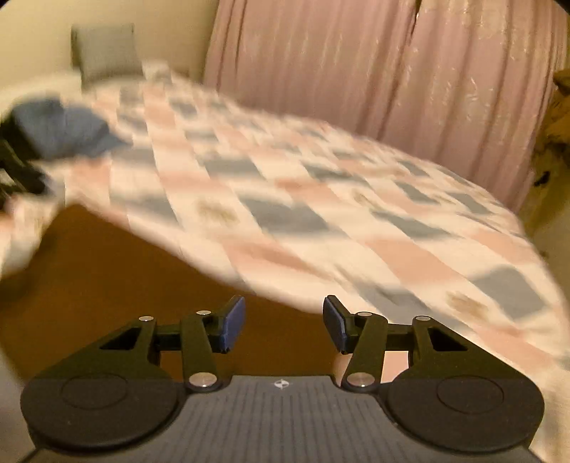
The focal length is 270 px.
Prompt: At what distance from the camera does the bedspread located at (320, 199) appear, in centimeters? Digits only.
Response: 54.4

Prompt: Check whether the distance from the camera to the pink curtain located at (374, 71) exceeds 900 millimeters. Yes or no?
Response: Yes

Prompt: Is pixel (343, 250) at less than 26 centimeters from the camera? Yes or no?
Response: No

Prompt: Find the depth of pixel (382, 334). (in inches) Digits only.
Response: 3.2

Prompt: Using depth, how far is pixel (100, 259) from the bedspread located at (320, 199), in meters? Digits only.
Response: 0.421

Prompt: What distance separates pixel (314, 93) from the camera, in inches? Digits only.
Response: 64.6

